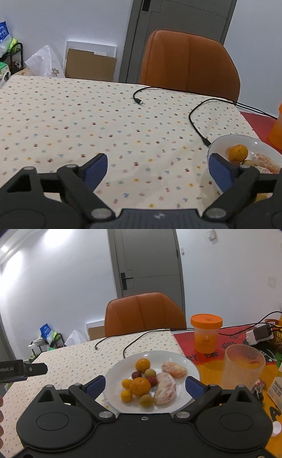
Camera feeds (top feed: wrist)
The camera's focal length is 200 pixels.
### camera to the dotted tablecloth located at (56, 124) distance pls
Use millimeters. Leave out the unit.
362

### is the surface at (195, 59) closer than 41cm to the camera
no

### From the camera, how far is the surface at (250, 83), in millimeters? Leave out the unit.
1223

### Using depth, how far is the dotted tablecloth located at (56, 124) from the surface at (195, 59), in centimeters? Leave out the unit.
58.3

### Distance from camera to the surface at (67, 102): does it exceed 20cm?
yes

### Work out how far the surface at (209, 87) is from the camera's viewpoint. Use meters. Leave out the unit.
0.769

